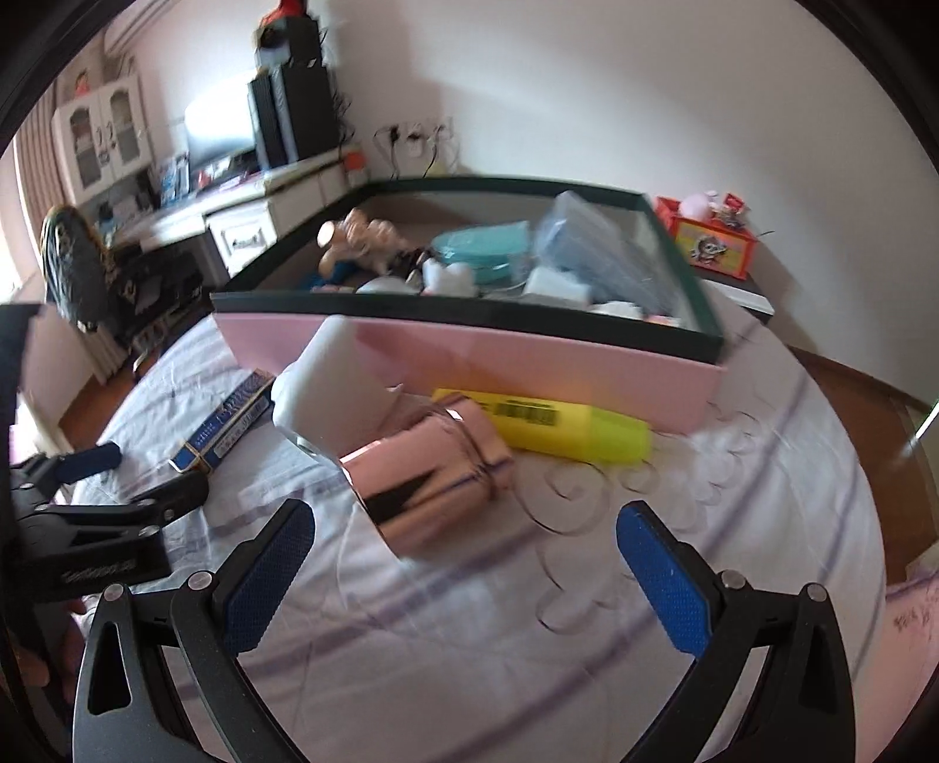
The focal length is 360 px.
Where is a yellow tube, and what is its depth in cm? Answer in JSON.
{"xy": [568, 430], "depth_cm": 15.0}
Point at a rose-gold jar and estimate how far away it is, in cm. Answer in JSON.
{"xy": [422, 478], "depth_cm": 12.1}
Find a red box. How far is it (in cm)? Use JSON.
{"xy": [709, 245], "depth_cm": 86.0}
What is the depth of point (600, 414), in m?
0.152
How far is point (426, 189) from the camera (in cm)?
31.7
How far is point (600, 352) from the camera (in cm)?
13.9
